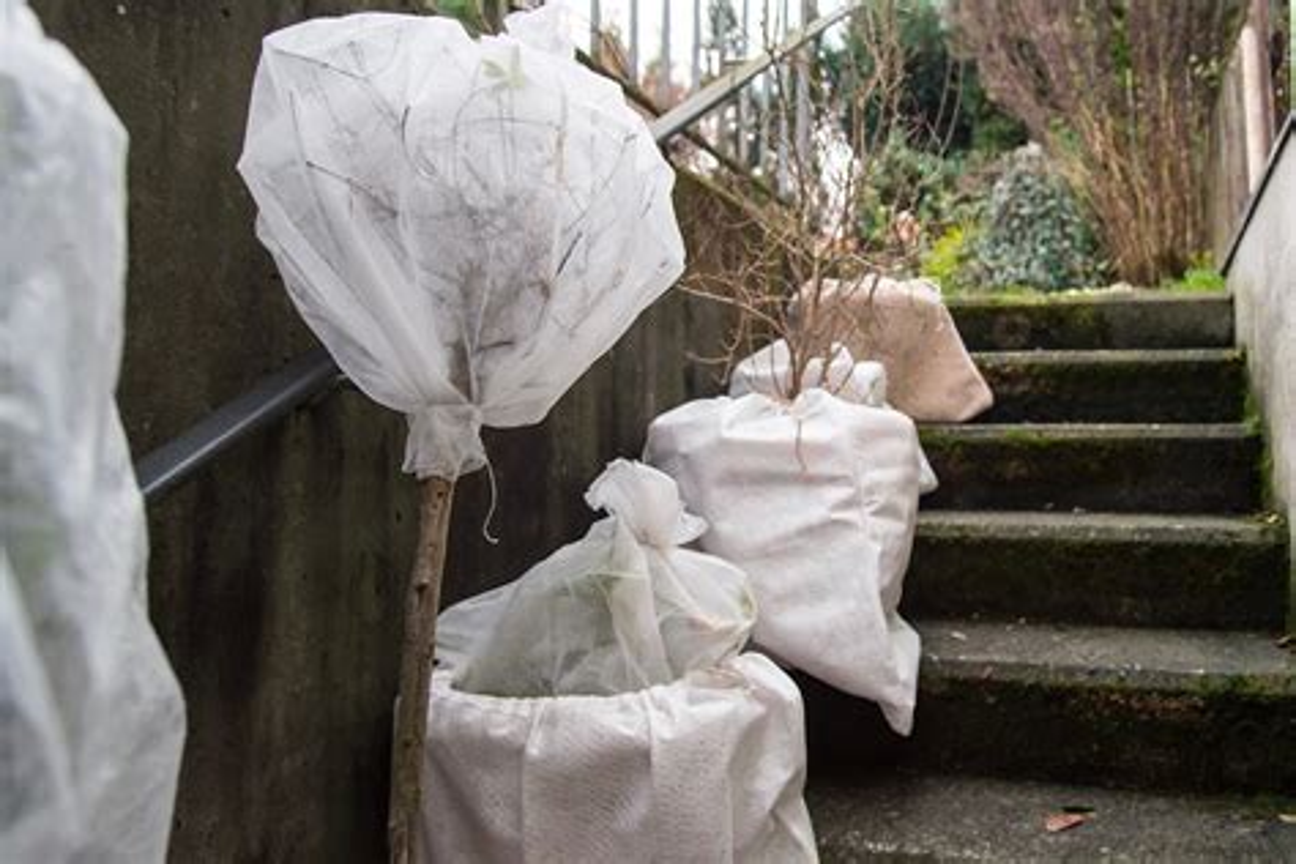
- Am I right that the tied fabric knot seen at <444, 441> is wider than 0.07 meters? (yes/no)
= yes
- What distance is the tied fabric knot seen at <444, 441> from the camera at? (Unit: meters)
= 1.93
